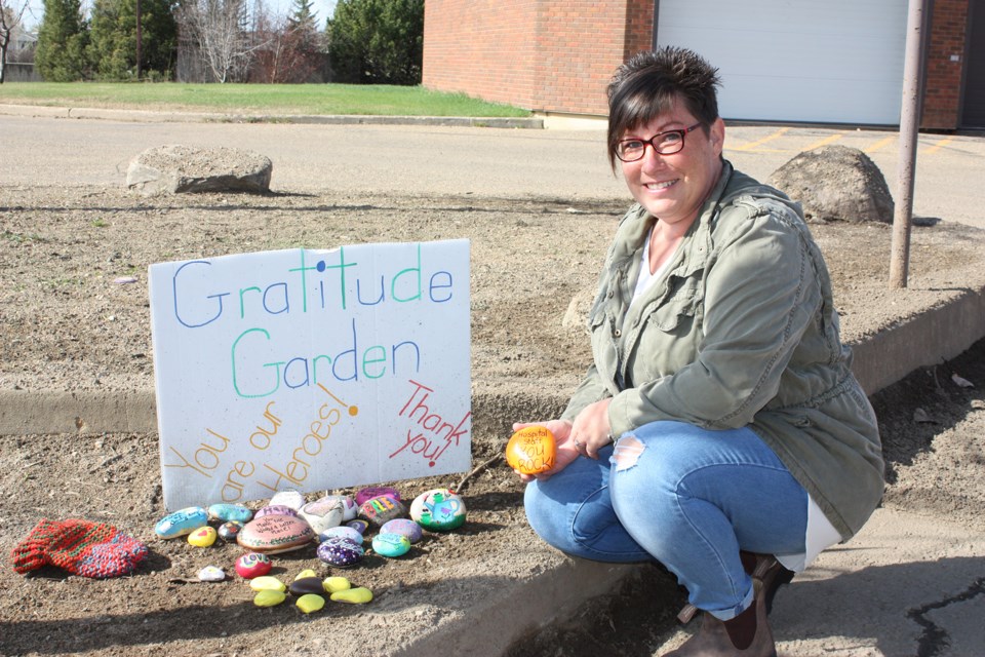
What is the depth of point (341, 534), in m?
2.822
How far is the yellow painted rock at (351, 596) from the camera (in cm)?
245.7
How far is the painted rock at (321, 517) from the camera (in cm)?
291.4
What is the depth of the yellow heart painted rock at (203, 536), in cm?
282.0
